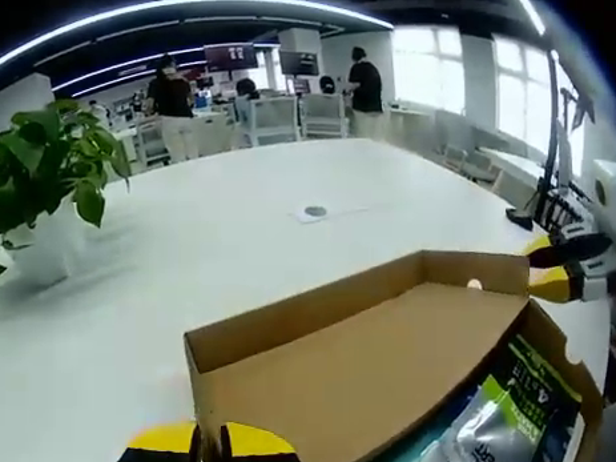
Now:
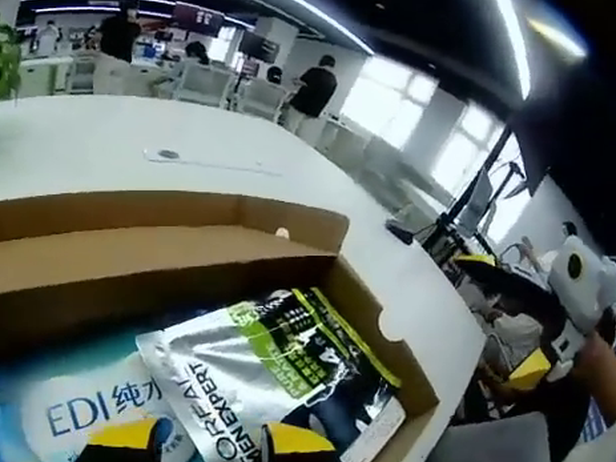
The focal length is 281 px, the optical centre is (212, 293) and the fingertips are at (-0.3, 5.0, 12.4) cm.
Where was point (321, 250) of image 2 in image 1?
[516, 298]
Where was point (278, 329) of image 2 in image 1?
[512, 388]
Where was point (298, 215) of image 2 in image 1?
[483, 263]
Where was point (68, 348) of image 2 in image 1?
out of view
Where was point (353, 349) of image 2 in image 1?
[552, 382]
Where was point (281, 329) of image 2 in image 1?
[514, 387]
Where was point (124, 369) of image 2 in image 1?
out of view
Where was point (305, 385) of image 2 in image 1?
[536, 430]
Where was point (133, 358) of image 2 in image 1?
[426, 460]
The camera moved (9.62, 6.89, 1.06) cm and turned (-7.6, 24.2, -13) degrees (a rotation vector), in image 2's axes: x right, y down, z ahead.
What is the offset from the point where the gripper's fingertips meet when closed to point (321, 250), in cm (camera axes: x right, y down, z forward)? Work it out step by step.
In image 1: (516, 298)
Lens distortion: too large to triangulate
Depth ≈ 23.1 cm
Right of the camera ≈ 9.5 cm
Down from the camera ≈ -3.8 cm
From the fingertips = (right, down, depth) - fingertips = (9.5, -3.8, 23.1) - (-0.3, 5.0, 12.4) = (9.8, -8.8, 10.7) cm
Would closing now pinch that exact spot? no
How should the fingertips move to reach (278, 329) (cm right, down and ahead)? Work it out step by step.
In image 1: (512, 388)
Lens distortion: too large to triangulate
Depth ≈ 18.3 cm
Right of the camera = (x - centre x) × depth / focal length = (278 - 212) × 18.3 / 281 = 4.3 cm
Down from the camera = (y - centre y) × depth / focal length = (329 - 293) × 18.3 / 281 = 2.3 cm
From the fingertips = (right, down, depth) - fingertips = (4.3, 2.3, 18.3) - (-0.3, 5.0, 12.4) = (4.6, -2.7, 5.9) cm
Would closing now pinch that exact spot? no
